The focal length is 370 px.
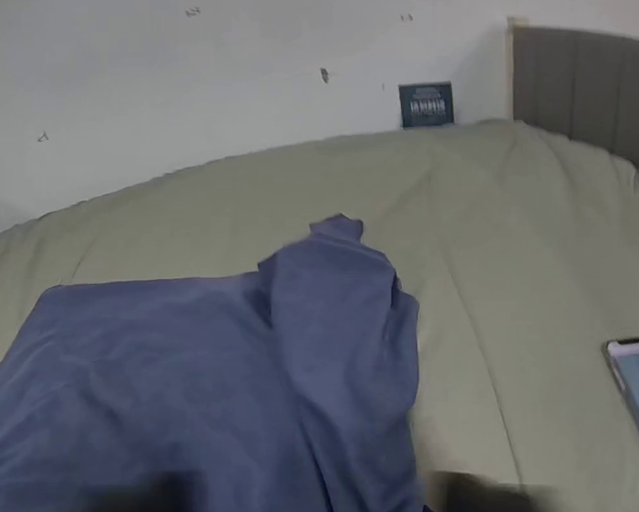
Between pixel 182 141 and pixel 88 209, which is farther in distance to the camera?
pixel 182 141

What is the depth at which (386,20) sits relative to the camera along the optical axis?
3.166 feet

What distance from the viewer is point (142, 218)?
2.443ft

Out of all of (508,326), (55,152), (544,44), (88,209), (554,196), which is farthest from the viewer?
(55,152)

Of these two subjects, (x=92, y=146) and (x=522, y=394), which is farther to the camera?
(x=92, y=146)

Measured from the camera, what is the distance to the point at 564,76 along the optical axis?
711 mm

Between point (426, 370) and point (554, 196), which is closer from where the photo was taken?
point (426, 370)

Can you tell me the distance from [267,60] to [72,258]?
77.0 centimetres

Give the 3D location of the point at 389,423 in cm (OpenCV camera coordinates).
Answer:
(4.8, 11.0, 22.2)

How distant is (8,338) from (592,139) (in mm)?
1216

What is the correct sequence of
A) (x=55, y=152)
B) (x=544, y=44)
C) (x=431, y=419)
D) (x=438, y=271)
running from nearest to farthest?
1. (x=431, y=419)
2. (x=438, y=271)
3. (x=544, y=44)
4. (x=55, y=152)

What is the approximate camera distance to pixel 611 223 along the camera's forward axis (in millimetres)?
443

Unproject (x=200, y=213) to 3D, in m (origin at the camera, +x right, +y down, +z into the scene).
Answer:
(-0.234, -0.089, 0.696)

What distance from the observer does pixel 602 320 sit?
12.43 inches

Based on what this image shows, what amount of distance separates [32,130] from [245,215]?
1030 millimetres

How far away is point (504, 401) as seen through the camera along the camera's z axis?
26.5 centimetres

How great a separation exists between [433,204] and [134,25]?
102.5cm

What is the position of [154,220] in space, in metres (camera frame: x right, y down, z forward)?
(-0.341, -0.082, 0.712)

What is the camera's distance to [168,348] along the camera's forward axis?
31.2cm

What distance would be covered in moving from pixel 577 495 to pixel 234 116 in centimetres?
117.2

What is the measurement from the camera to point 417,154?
2.537 feet

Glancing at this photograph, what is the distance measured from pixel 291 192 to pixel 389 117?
1.965ft

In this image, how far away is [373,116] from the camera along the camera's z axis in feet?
3.655
